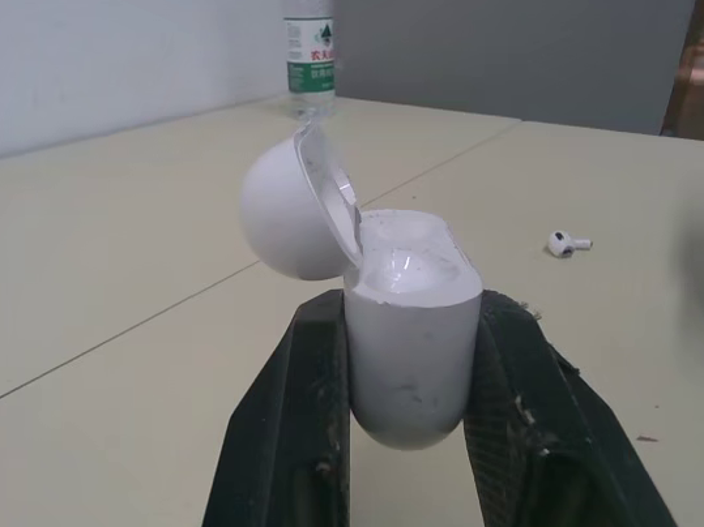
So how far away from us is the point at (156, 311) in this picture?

It's roughly 0.280 meters from the lens.

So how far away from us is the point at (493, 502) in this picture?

It's roughly 0.069 meters from the lens.

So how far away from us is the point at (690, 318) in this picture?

It's roughly 0.255 meters from the lens.

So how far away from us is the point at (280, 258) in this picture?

It's roughly 0.078 meters from the lens.

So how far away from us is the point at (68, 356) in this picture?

It's roughly 0.247 meters from the lens.

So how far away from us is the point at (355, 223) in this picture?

It's roughly 0.081 meters from the lens.

